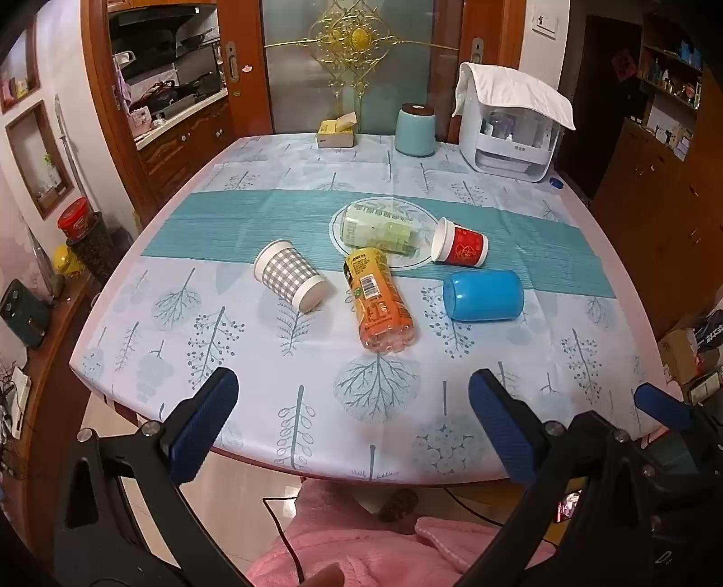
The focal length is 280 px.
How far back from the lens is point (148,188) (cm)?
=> 111.4 centimeters.
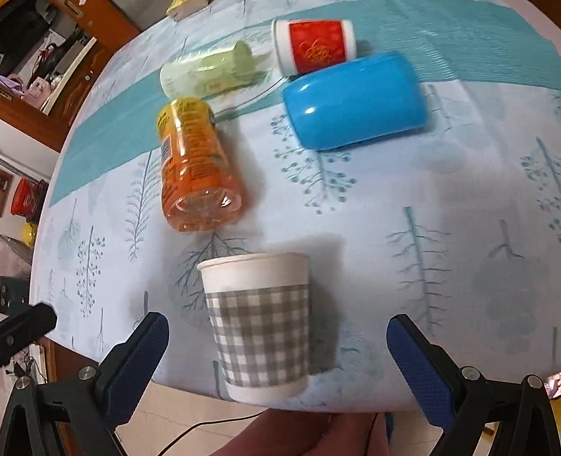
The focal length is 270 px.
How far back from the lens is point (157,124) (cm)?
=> 24.3 centimeters.
